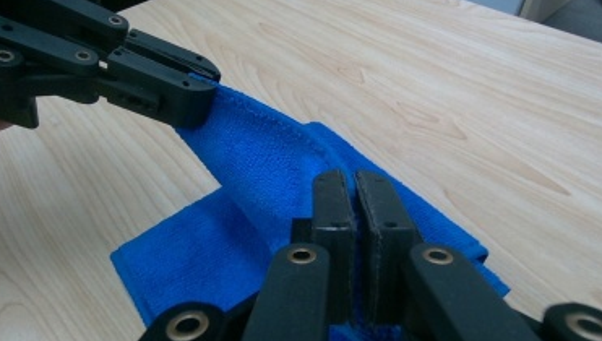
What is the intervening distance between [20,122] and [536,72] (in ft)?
1.146

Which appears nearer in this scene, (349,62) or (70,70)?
(70,70)

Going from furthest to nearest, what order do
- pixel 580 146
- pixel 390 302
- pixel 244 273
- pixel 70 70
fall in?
1. pixel 580 146
2. pixel 244 273
3. pixel 70 70
4. pixel 390 302

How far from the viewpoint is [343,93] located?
294 mm

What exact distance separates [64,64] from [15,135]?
0.231 m

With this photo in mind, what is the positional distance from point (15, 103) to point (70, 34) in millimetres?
35

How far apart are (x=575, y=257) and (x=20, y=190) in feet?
1.178

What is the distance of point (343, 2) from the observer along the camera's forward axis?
1.317ft

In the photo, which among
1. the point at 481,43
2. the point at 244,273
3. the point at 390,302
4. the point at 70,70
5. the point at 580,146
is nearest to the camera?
the point at 390,302

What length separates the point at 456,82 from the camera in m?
0.290

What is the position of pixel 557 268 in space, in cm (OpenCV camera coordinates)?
(13.7, 5.3, 18.0)

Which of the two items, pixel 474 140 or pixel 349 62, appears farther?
pixel 349 62

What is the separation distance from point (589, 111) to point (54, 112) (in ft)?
1.431

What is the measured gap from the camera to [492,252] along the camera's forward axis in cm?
19.0

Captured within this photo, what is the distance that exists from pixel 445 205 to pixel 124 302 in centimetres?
19.3

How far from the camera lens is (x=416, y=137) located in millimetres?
253

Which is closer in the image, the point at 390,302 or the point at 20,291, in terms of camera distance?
the point at 390,302

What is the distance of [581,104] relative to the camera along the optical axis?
0.258 metres

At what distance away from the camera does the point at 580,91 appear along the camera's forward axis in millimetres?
268

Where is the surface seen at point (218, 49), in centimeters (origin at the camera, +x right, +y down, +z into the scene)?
(-8.3, -12.1, 36.0)

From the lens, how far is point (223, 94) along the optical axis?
0.150 metres

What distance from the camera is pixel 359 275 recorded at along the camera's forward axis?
82 mm

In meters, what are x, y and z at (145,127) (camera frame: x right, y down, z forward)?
(-0.125, -0.035, 0.291)
